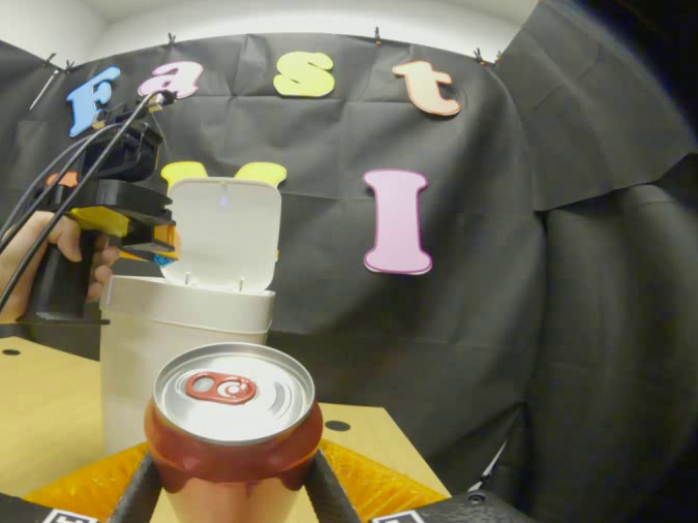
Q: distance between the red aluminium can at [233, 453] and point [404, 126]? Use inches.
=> 38.4 in.
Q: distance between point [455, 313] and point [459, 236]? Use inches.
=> 8.6 in.
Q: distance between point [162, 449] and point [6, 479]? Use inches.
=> 14.9 in.
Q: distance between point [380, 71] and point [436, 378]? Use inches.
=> 41.0 in.
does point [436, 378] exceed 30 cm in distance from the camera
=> Yes.
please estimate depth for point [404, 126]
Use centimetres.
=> 88.4 cm.
